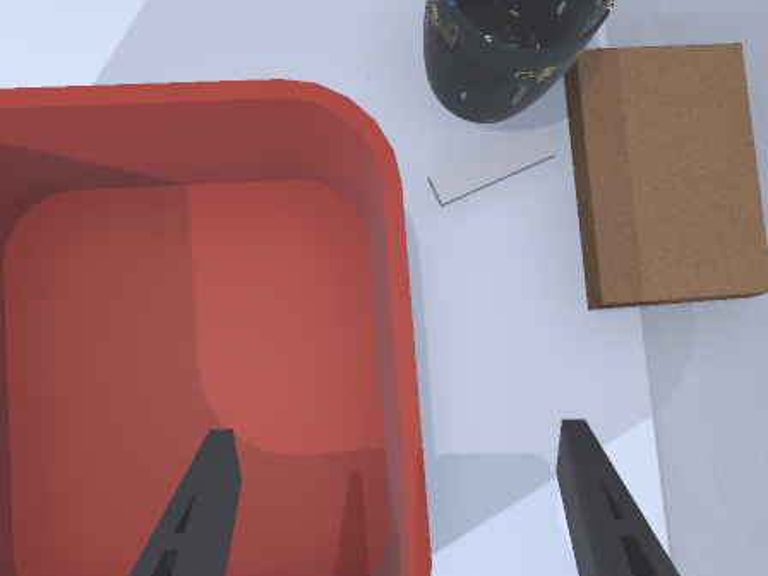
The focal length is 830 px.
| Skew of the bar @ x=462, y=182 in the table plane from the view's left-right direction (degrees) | 25 deg |
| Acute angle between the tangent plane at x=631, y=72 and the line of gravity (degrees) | 90 deg |
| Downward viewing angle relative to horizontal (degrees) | 81 deg |
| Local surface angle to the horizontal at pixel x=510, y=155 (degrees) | 0 deg |
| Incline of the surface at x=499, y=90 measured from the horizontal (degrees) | 88 deg |
